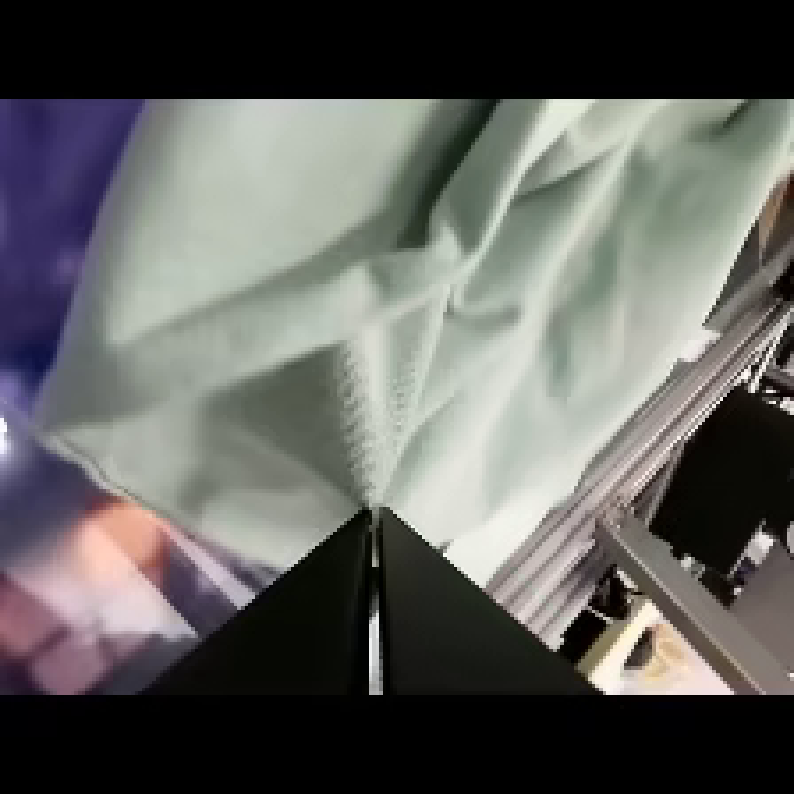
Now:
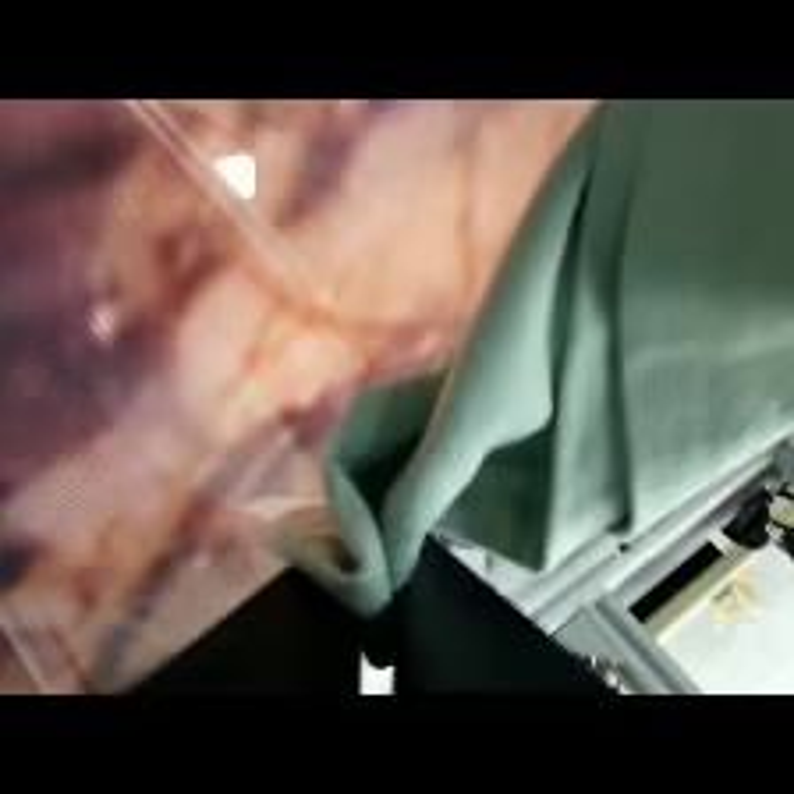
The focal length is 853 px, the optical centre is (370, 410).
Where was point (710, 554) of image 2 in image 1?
[595, 632]
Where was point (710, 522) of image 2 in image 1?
[569, 606]
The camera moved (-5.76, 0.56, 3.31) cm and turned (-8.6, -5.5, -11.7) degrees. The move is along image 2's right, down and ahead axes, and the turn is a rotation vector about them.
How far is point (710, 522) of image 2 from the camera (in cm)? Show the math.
Same point in image 1: (569, 606)
Lens distortion: small
Without the rotation = (569, 606) rotated by (8.6, 5.5, 11.7) degrees = (619, 523)
Shift in x = 619 − 710 = -91 px
Pixels from centre = 619 − 370 = 249 px
Depth = (focal length × move right − pixels from centre × move ahead) / shift = (853 × (-5.76) − 249 × 3.31) / (-91) = (-4913.28 − 824.19) / (-91) = -5737.47 / (-91) = 63.0 cm
